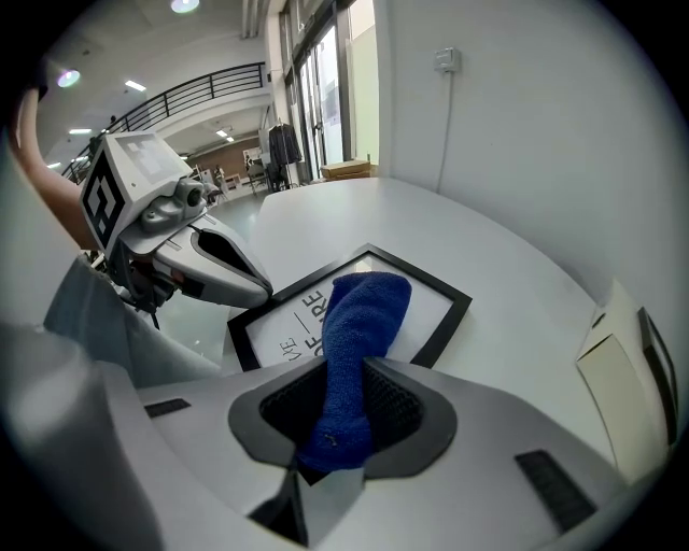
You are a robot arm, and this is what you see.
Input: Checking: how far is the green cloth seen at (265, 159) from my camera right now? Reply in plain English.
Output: This image doesn't seem to have a green cloth in it.
